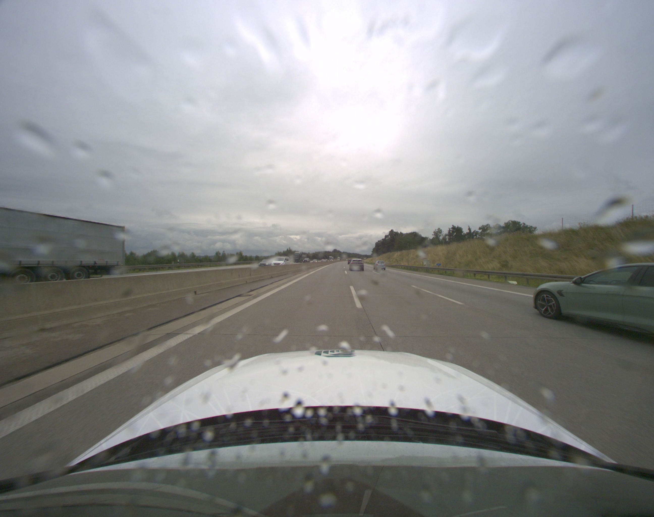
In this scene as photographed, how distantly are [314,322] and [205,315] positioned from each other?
307cm

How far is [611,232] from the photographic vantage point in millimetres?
16730

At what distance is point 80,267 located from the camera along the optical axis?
49.3 feet

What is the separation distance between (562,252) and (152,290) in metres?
25.8

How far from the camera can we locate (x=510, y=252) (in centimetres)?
2463

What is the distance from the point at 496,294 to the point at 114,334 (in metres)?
12.7

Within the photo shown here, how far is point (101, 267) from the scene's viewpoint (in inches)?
639

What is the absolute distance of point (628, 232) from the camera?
15568mm

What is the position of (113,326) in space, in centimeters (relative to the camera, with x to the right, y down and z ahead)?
(-490, 154, 549)

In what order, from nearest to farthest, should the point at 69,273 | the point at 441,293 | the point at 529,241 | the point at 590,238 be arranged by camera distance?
1. the point at 441,293
2. the point at 69,273
3. the point at 590,238
4. the point at 529,241

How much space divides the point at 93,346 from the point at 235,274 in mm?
9723

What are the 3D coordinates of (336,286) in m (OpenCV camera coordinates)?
(0.29, 1.60, 13.58)

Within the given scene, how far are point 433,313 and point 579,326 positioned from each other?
2.98 metres

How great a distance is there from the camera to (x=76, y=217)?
585 inches

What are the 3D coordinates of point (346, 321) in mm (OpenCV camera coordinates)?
(345, 1538, 5875)

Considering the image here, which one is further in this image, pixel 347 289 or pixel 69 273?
pixel 69 273

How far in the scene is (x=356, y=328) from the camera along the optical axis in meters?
5.37

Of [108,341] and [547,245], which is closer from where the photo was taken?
[108,341]

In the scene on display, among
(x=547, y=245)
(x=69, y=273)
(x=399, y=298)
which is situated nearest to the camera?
(x=399, y=298)

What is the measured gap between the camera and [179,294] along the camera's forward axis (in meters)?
9.11

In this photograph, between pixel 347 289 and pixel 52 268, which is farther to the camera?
pixel 52 268

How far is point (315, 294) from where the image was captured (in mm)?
10463

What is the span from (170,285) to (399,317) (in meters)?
7.99
